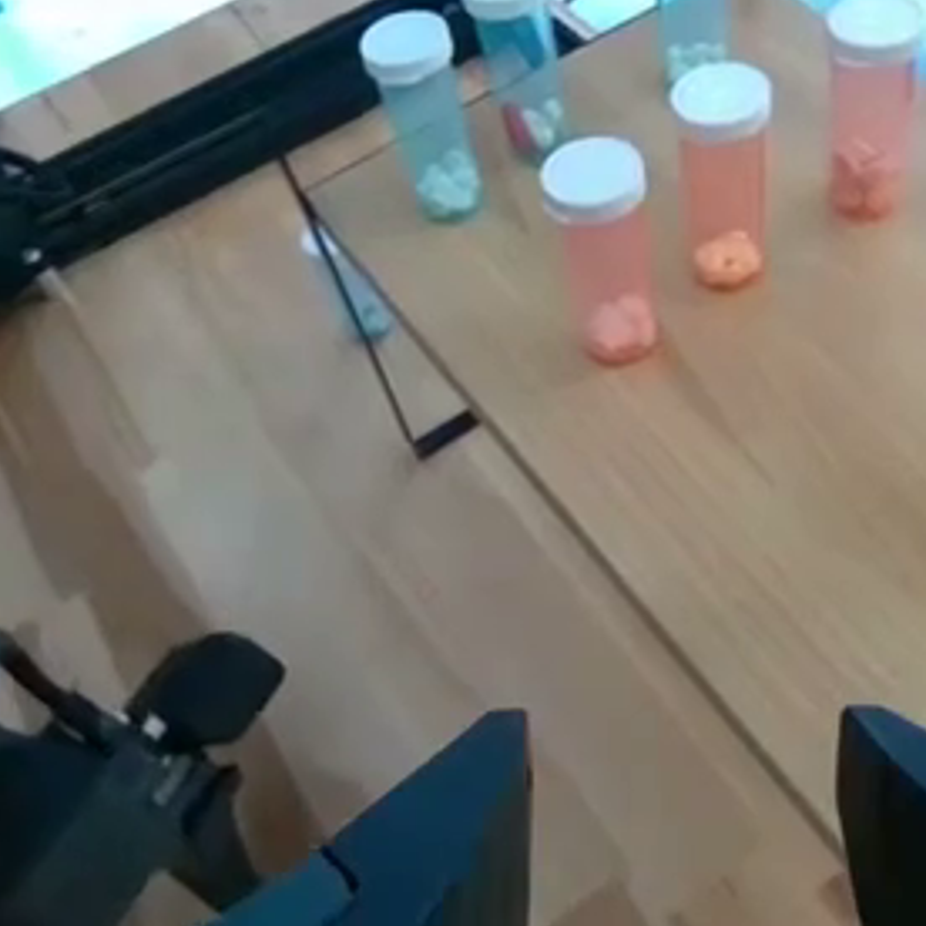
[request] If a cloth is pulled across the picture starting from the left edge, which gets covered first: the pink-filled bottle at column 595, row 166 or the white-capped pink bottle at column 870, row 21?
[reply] The pink-filled bottle.
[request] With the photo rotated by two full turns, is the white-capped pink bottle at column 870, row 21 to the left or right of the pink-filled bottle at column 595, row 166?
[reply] Right.
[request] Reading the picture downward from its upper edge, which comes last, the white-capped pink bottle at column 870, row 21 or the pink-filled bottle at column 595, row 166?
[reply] The pink-filled bottle.
